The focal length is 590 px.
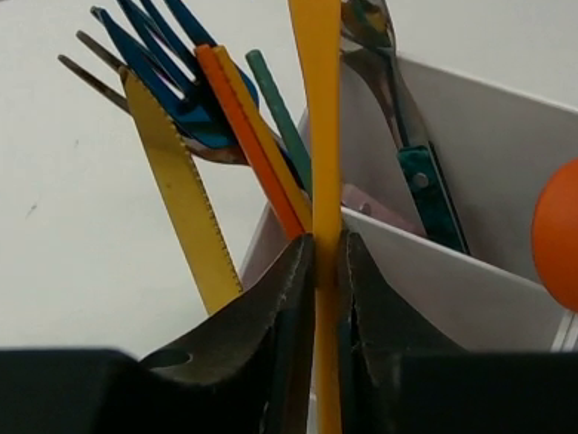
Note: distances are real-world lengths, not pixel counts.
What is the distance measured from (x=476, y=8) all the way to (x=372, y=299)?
0.323 m

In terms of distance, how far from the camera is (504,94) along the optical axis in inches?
6.60

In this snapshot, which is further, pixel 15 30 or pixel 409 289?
pixel 15 30

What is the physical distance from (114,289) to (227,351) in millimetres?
235

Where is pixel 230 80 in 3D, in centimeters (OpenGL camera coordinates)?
(-1.6, 3.7, -15.8)

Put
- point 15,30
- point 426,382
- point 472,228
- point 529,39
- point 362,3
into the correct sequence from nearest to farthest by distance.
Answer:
point 426,382, point 362,3, point 472,228, point 529,39, point 15,30

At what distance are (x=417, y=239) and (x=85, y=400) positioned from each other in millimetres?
143

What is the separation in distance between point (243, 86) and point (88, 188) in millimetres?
198

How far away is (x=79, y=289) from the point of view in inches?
11.95

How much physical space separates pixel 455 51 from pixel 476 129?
0.609ft

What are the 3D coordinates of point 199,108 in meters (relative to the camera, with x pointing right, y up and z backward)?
(-0.025, 0.030, -0.164)

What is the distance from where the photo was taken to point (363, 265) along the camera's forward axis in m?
0.119

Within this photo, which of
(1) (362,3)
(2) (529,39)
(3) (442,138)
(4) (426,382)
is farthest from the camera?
(2) (529,39)

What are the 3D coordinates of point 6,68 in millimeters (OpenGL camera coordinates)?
(-180, 96, -387)

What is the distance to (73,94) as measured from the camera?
0.369m

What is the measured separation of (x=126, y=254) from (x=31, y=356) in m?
0.281

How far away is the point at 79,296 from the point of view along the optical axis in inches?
11.88

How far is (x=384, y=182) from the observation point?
0.702 feet

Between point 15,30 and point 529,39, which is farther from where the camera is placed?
point 15,30

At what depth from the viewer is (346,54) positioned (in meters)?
0.181

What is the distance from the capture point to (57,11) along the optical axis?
408mm

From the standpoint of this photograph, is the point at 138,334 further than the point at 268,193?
Yes

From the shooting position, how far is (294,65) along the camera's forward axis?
0.359 meters
